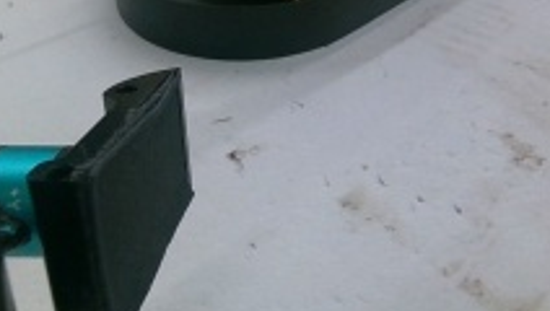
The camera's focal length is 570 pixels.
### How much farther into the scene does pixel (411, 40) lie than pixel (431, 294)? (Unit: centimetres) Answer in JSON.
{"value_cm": 10.3}

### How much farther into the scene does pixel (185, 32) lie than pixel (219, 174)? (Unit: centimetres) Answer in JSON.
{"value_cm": 4.9}

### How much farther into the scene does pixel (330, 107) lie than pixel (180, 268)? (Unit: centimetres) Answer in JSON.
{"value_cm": 5.5}

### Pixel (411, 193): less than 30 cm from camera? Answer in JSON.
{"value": true}

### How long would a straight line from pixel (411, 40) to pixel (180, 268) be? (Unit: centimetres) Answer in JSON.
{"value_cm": 16.7}

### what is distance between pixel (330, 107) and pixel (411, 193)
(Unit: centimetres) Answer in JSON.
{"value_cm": 5.8}

